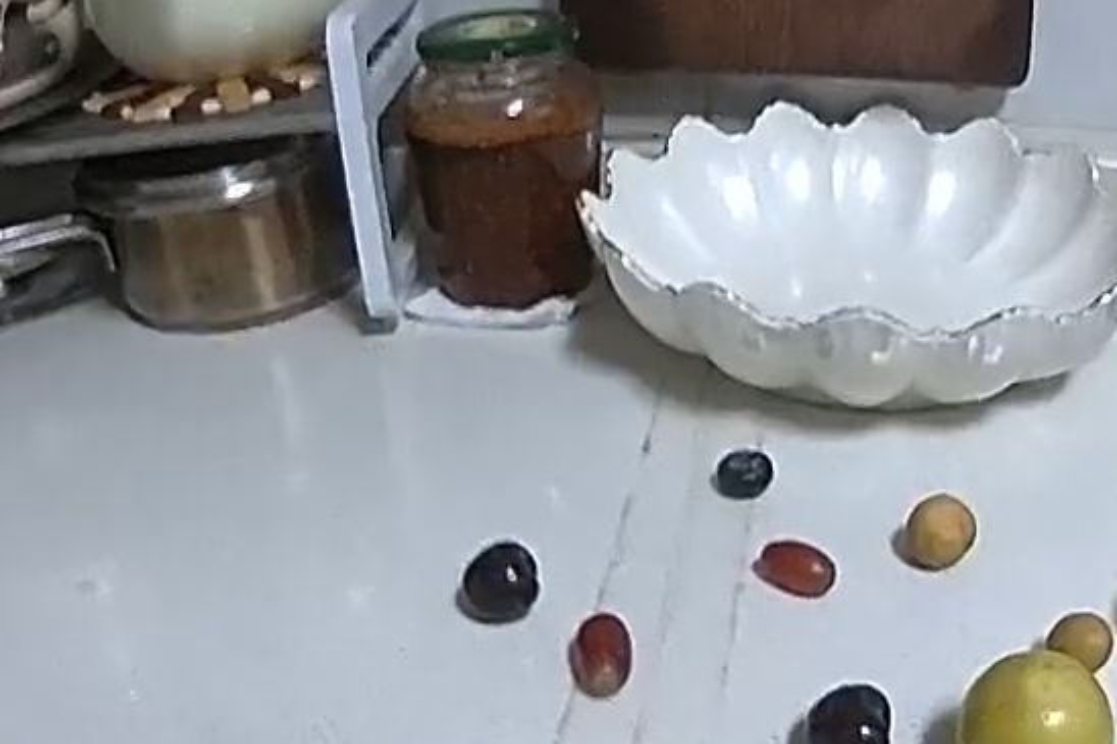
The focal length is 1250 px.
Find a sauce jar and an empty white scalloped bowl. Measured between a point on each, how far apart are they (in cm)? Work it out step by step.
Sauce jar: pixel (504, 184), depth: about 60.7 cm
Empty white scalloped bowl: pixel (865, 261), depth: about 67.3 cm
Offset in the image plane: about 19.3 cm
Depth offset = 67.3 - 60.7 = 6.6 cm
Straight-line distance = sqrt(offset in the image plane^2 + depth offset^2) = sqrt(19.3^2 + 6.6^2) = 20.4 cm
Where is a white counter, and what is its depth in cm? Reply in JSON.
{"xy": [162, 539], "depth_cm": 49.4}
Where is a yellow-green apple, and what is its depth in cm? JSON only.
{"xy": [1036, 736], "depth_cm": 33.3}
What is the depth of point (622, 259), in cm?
53.1
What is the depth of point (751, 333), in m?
0.503
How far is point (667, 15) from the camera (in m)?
0.675
